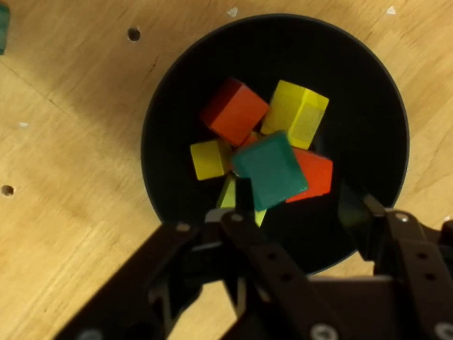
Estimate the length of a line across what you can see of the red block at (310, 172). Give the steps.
Actual size ≈ 3.4 cm
Edge pixels: (308, 198), (313, 153)
Apparent size = √((313 − 308)² + (198 − 153)²) = 45 px
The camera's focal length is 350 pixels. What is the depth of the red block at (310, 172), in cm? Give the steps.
Depth = focal length × actual size / apparent size = 350 × 3.4 / 45 = 26.4 cm
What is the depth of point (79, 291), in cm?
29.9
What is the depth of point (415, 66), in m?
0.279
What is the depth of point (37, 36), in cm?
25.5
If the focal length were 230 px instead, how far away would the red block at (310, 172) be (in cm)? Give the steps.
Depth = focal length × actual size / apparent size = 230 × 3.4 / 45 = 17.4 cm
